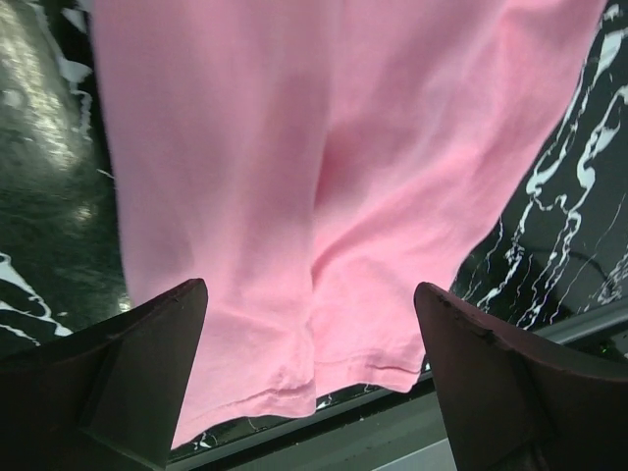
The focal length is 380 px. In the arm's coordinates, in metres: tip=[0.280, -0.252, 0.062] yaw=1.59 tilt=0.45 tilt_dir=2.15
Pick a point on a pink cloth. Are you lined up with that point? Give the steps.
Pink cloth: pixel (317, 154)
Going straight down, the gripper lands at: (282, 240)
Error right in the image ≈ 0.016 m
Error up in the image ≈ 0.040 m
Image right, in the arm's axes = (cos(yaw), sin(yaw)) = (cos(1.59), sin(1.59)) = (-0.019, 1.000)
Image up, in the arm's axes = (-sin(yaw), cos(yaw)) = (-1.000, -0.019)
Move = error right * image right + error up * image up = 0.016 * (-0.019, 1.000) + 0.040 * (-1.000, -0.019) = (-0.040, 0.015) m
New position = tip + move = (0.280, -0.252) + (-0.040, 0.015) = (0.240, -0.237) m
Length of the move = sqrt((-0.040)^2 + 0.015^2) = 0.043 m
Lined up (within 0.02 m)? 0.043 >= 0.02, so no
